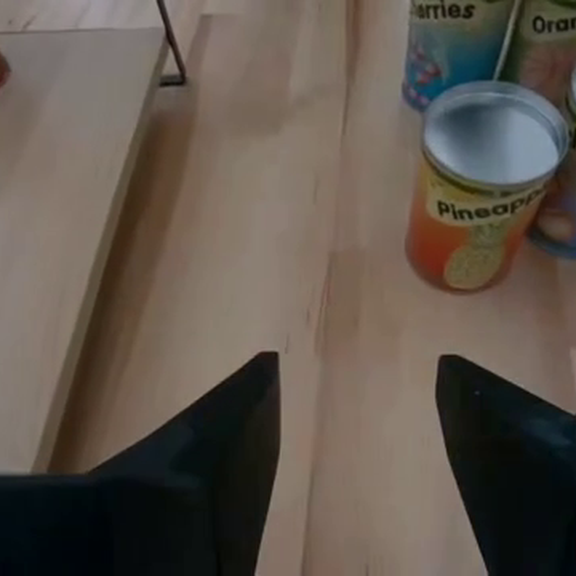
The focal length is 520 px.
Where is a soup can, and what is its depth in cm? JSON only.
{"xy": [495, 130], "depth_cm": 25.0}
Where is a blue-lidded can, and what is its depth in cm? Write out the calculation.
Pixel: (458, 26)
Edge pixels: (407, 55), (500, 55)
Apparent span = 500 − 407 = 93 px
Actual span ≈ 6.2 cm
Depth = focal length × actual span ÷ apparent span = 520 × 6.2 ÷ 93 = 34.7 cm
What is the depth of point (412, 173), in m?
0.364
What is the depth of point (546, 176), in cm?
23.9
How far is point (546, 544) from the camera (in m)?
0.067
